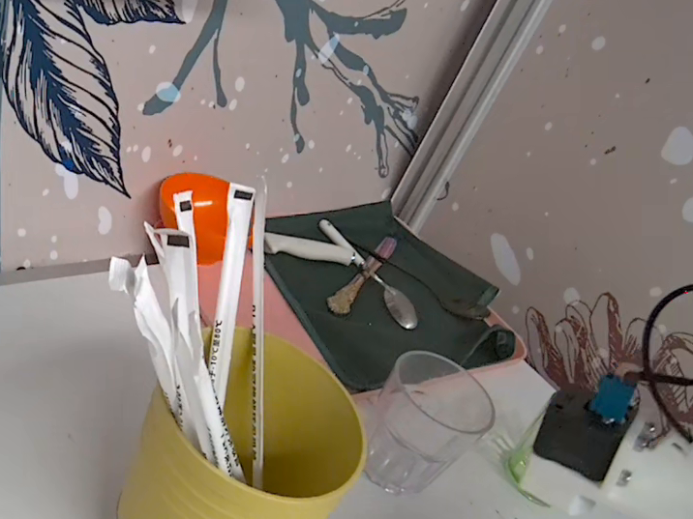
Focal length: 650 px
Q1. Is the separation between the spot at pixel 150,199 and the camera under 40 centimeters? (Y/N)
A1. N.

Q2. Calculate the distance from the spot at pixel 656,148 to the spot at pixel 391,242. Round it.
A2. Around 28 centimeters.

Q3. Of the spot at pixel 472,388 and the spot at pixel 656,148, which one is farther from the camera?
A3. The spot at pixel 656,148.

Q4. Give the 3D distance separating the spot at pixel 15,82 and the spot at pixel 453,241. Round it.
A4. Around 61 centimeters.

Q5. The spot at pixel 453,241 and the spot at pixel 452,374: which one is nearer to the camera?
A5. The spot at pixel 452,374.

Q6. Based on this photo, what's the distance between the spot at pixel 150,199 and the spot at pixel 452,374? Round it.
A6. Around 35 centimeters.

